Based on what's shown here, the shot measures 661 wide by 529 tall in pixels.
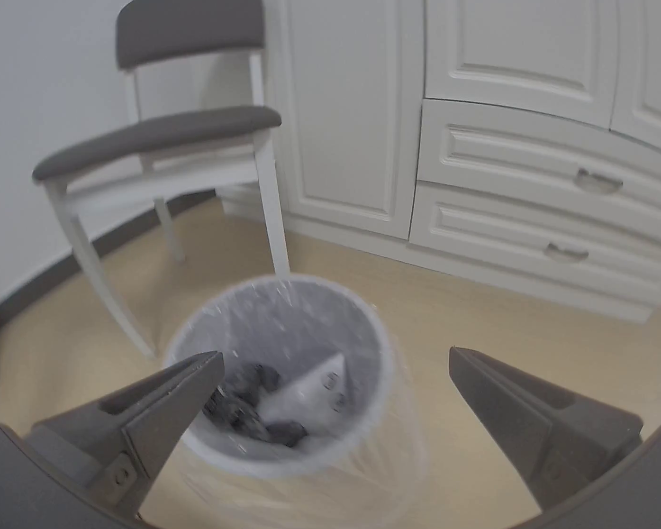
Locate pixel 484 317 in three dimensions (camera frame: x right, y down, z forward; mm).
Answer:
(368, 136, 534)

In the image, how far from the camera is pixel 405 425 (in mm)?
373

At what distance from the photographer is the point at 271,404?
11.23 inches

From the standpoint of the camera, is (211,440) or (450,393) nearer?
(211,440)

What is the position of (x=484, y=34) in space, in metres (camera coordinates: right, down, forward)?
(0.294, -0.420, 0.290)

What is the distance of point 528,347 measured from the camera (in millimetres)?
454

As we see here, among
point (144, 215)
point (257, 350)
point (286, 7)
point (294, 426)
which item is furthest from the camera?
point (144, 215)

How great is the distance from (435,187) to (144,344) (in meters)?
0.741

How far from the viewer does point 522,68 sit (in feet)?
0.969

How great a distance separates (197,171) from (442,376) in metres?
0.540

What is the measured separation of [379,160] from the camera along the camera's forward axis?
559 millimetres

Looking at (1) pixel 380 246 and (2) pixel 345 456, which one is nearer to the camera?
(2) pixel 345 456

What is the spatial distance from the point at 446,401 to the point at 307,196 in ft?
2.090

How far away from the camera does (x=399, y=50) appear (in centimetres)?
38.2

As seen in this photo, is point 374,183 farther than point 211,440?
Yes

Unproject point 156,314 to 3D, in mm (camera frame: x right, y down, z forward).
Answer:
(-455, 144, 567)

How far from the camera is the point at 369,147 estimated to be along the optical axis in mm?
550

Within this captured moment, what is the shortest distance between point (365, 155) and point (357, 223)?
0.201 m

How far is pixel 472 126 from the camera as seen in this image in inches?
15.86

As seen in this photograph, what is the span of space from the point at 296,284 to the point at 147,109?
102.4 cm

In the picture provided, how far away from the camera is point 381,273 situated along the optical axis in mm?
687

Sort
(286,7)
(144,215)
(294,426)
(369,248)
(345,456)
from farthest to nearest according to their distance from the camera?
(144,215) → (369,248) → (286,7) → (294,426) → (345,456)

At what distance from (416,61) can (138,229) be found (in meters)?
1.141
